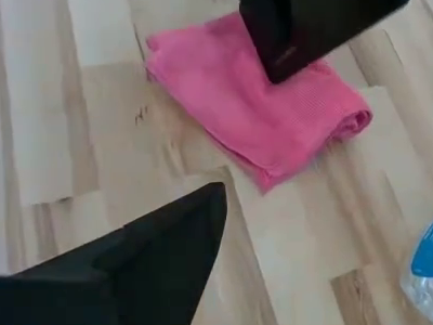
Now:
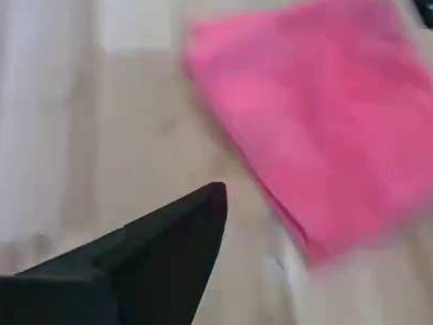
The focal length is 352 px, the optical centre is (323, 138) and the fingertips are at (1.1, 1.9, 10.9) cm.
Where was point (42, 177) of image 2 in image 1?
[55, 160]
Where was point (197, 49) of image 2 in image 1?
[156, 58]
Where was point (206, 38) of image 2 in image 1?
[160, 47]
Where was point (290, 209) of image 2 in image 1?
[241, 156]
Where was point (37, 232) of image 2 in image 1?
[60, 196]
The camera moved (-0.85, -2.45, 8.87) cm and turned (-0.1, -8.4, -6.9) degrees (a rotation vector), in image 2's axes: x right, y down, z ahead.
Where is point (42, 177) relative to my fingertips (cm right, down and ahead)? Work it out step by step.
Match in image 1: (55, 160)
Lens distortion: small
With the camera's turn undone = (55, 160) rotated by (0.1, 8.4, 6.9) degrees = (128, 131)
Parallax in x = 128 − 42 = 86 px
Pixels from centre = 128 − 323 = -195 px
Depth = (focal length × move right − pixels from centre × move ahead) / parallax = (352 × (-0.85) − (-195) × 8.87) / 86 = (-299.2 − (-1729.65)) / 86 = 1430.45 / 86 = 16.6 cm
Right of the camera ≈ -13.4 cm
Down from the camera ≈ 1.8 cm
From the fingertips = (right, down, depth) − fingertips = (-13.4, 1.8, 16.6) − (1.1, 1.9, 10.9) = (-14.5, -0.1, 5.7) cm
Would the fingertips close on that exact spot? no
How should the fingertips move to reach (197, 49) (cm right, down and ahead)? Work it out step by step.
Match in image 1: (156, 58)
Lens distortion: small
With the camera's turn undone = (156, 58) rotated by (0.1, 8.4, 6.9) degrees = (225, 46)
Parallax in x = 225 − 197 = 28 px
Pixels from centre = 225 − 323 = -98 px
Depth = (focal length × move right − pixels from centre × move ahead) / parallax = (352 × (-0.85) − (-98) × 8.87) / 28 = (-299.2 − (-869.26)) / 28 = 570.06 / 28 = 20.4 cm
Right of the camera = (x − centre x) × depth / focal length = (197 − 323) × 20.4 / 352 = -7.3 cm
Down from the camera = (y − centre y) × depth / focal length = (49 − 138) × 20.4 / 352 = -5.2 cm
From the fingertips = (right, down, depth) − fingertips = (-7.3, -5.2, 20.4) − (1.1, 1.9, 10.9) = (-8.4, -7.1, 9.5) cm
Would the fingertips close on that exact spot? no
